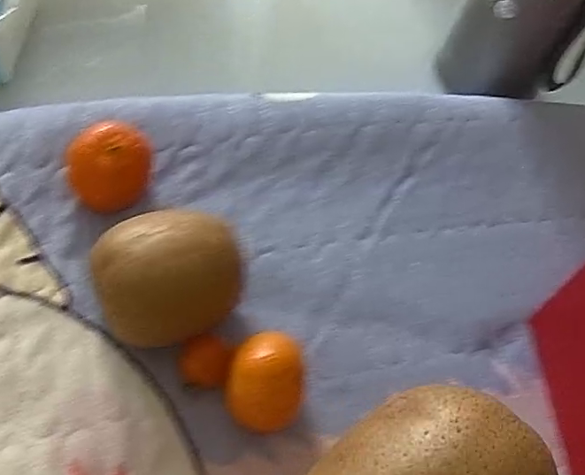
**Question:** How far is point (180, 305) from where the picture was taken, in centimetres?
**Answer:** 25.9 centimetres

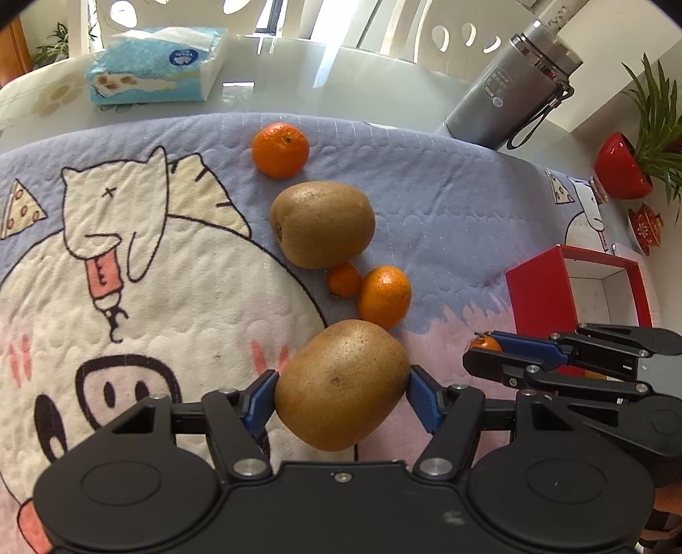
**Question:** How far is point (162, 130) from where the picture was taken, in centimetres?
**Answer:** 19.2 centimetres

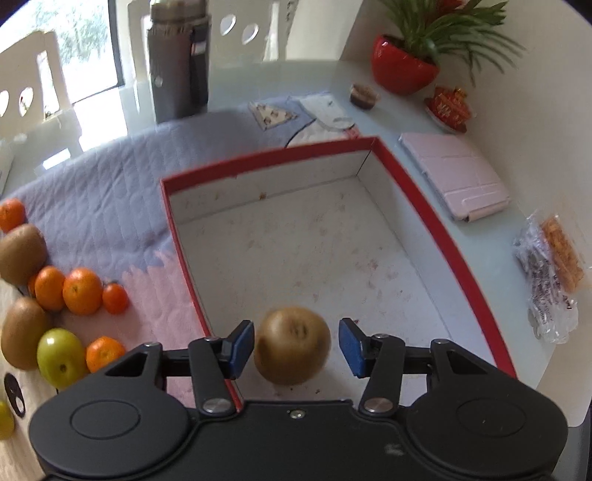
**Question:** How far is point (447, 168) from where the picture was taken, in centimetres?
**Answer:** 41.1 centimetres

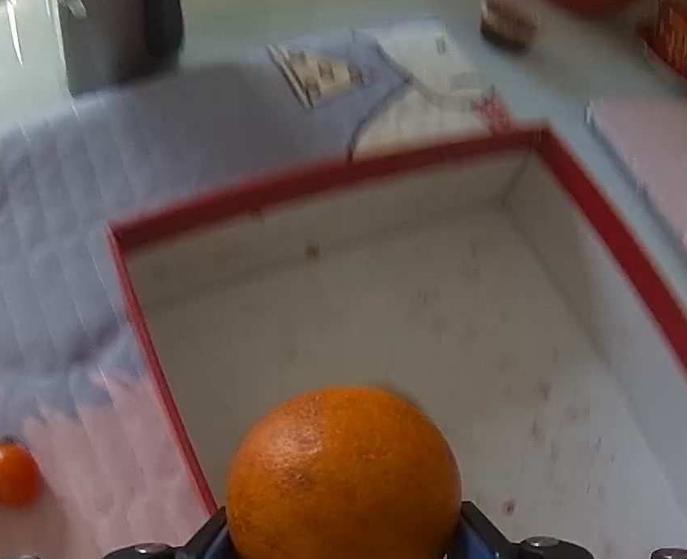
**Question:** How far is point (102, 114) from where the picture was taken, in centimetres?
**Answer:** 32.0 centimetres

